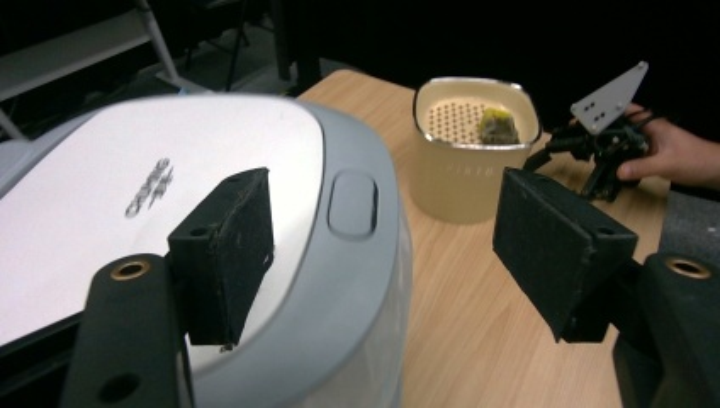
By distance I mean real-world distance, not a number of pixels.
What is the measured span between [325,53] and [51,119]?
4.712 feet

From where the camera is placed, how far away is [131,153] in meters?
0.191

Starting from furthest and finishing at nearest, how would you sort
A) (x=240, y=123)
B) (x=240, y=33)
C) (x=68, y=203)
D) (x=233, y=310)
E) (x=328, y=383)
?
(x=240, y=33) > (x=240, y=123) > (x=68, y=203) > (x=328, y=383) > (x=233, y=310)

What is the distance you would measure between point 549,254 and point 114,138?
0.711 feet

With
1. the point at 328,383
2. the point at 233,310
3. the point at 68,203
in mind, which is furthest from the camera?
the point at 68,203

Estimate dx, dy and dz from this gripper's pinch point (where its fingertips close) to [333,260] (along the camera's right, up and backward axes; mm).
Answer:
(-21, -21, -37)

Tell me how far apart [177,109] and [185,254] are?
17.1cm

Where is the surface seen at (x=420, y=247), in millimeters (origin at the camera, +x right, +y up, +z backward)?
(74, -53, -455)

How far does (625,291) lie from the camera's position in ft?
0.223

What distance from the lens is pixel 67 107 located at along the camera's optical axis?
1921 mm

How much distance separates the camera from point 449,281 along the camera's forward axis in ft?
1.386

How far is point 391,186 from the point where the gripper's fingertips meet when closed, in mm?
69

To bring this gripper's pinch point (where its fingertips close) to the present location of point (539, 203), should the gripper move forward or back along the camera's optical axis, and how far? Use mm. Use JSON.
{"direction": "back", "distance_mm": 26}

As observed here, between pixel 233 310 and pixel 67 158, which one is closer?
pixel 233 310

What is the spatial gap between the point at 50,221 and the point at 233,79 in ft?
6.769

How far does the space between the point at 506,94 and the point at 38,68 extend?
79.46 inches

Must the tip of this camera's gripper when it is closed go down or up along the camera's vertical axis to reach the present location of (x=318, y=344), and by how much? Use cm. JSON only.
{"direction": "down", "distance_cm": 4.7}

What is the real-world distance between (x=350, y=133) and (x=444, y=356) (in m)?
0.265

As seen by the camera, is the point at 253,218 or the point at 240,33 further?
the point at 240,33

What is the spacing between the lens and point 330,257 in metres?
0.149

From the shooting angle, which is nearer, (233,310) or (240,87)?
(233,310)

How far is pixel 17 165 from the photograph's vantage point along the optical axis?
18.6 cm

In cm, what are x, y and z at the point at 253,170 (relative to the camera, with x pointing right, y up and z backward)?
(-3.1, 1.0, -10.7)

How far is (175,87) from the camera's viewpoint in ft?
6.600

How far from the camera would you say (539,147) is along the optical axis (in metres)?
0.584

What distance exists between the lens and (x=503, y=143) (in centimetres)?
40.8

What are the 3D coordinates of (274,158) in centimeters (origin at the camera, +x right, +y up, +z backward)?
(-4.3, 2.3, -18.7)
